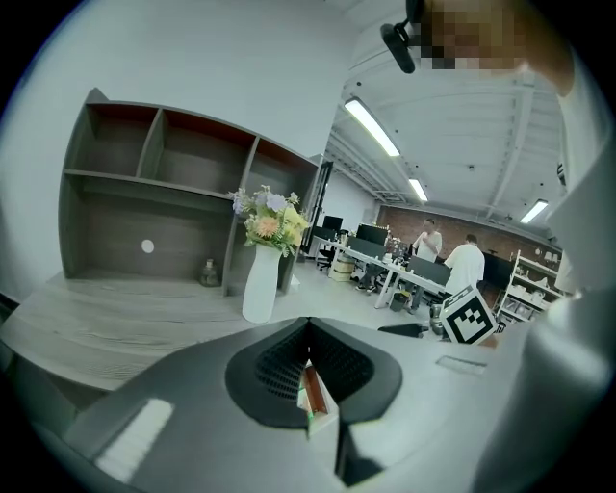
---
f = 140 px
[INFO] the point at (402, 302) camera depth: 2.13 m.
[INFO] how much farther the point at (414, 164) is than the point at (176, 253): 1.96 m.
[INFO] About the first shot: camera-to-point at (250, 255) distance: 0.60 m.
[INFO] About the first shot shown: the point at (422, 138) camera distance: 1.63 m.
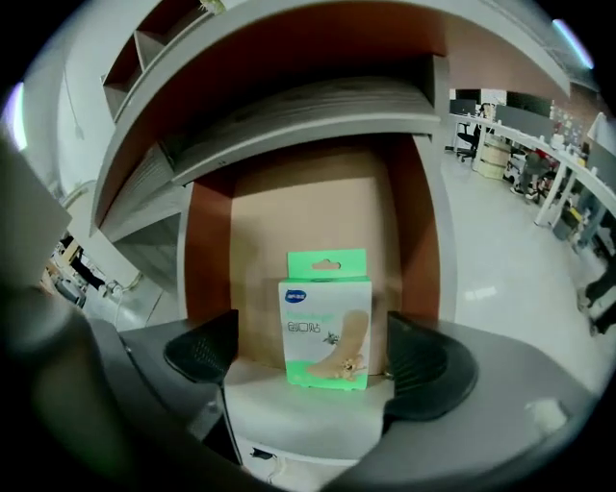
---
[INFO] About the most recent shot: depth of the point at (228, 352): 0.06 m.
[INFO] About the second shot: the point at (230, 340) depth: 0.06 m.
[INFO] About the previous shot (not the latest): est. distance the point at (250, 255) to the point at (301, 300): 0.29 m.
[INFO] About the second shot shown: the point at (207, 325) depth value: 0.05 m.
